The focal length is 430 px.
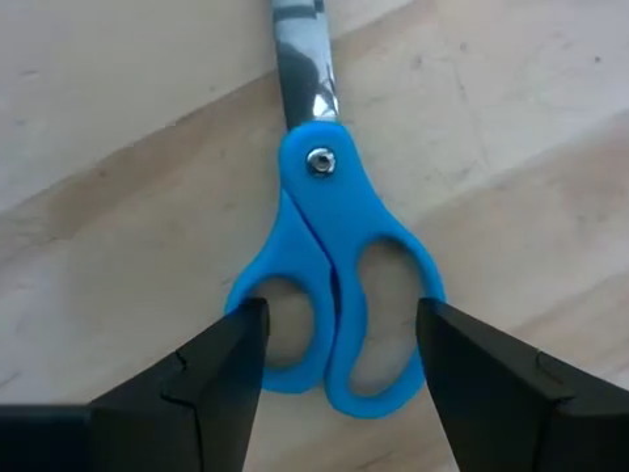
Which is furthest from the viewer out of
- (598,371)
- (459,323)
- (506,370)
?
(598,371)

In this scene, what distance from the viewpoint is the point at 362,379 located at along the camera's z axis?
107 mm

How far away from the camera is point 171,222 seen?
0.297ft

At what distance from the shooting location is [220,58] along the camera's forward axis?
0.269 feet

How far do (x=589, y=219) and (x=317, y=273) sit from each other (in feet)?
0.216

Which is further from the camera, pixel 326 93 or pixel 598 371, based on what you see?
pixel 598 371

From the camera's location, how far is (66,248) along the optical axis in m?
0.090

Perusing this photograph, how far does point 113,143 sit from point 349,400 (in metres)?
0.078

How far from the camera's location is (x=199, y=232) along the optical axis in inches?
3.62

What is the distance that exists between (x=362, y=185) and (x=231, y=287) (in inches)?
1.48

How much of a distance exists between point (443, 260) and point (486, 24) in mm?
50

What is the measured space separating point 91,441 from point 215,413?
0.032 metres

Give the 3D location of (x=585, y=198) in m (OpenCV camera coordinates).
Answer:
(0.062, -0.009, 0.099)

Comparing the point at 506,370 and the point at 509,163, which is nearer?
the point at 506,370

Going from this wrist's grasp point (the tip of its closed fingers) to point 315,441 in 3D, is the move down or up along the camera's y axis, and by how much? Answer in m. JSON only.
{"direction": "down", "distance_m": 0.035}

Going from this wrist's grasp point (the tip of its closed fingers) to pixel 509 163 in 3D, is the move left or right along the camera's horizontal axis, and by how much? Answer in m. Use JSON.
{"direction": "right", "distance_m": 0.035}

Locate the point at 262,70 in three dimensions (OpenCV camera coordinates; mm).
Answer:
(-10, -33, 83)

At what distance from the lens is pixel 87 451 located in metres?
0.035

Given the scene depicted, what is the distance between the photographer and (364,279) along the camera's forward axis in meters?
0.099

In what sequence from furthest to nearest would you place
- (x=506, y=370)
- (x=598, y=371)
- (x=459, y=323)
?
(x=598, y=371) > (x=459, y=323) > (x=506, y=370)

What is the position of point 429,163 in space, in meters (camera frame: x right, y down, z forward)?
(0.025, -0.016, 0.093)

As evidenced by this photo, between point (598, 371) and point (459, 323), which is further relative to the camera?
point (598, 371)

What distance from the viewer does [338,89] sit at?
8.6 centimetres

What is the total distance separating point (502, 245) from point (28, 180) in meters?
0.105

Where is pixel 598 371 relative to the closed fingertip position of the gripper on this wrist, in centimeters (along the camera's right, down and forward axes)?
(6.9, 1.6, 0.5)

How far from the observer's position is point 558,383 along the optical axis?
64 millimetres

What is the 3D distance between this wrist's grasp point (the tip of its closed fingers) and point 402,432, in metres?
0.037
